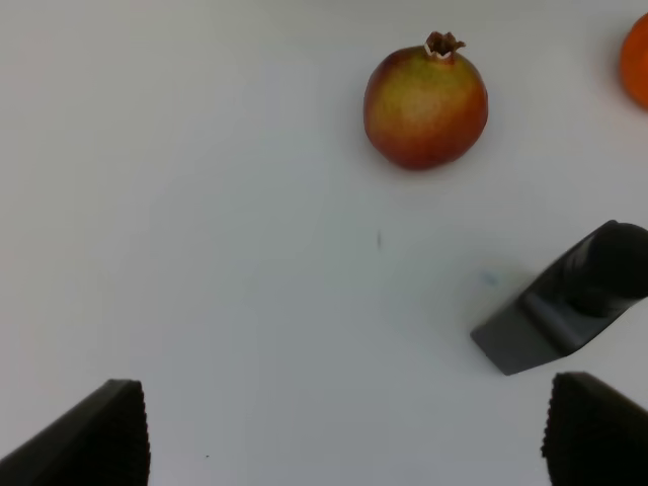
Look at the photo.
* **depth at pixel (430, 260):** 0.39 meters
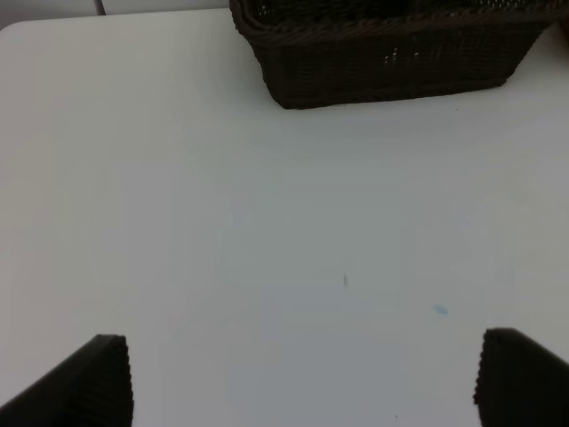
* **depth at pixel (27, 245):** 0.45 meters
